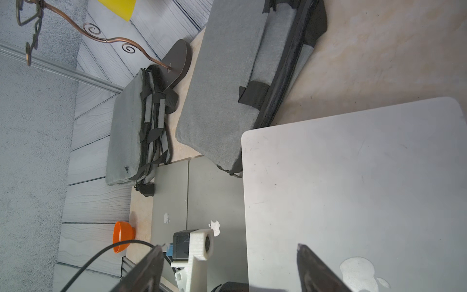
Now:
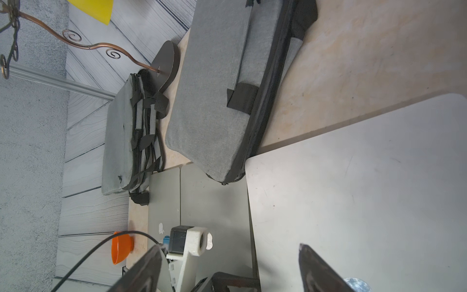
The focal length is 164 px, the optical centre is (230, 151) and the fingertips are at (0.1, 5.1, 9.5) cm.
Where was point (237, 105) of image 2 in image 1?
[248, 101]
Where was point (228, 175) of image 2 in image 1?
[235, 163]
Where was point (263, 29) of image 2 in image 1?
[277, 34]
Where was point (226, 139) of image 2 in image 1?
[237, 133]
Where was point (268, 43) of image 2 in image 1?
[281, 47]
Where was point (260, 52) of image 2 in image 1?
[273, 55]
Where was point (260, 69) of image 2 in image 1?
[271, 70]
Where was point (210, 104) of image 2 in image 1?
[222, 101]
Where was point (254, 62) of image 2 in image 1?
[266, 63]
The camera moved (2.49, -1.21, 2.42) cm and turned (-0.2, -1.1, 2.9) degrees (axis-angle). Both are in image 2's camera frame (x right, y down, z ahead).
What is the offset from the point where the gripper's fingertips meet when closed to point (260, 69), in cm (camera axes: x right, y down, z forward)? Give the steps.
Match in image 1: (271, 70)
Lens distortion: small, but non-square pixels can throw off triangulation
Depth by eye ≈ 22.9 cm
Right of the camera ≈ 4.1 cm
Down from the camera ≈ -10.7 cm
Offset = (right, down, depth) − fingertips = (4.1, -10.7, 22.9) − (0.1, 5.1, 9.5) = (4.0, -15.8, 13.4) cm
Would the fingertips close on that exact spot? no
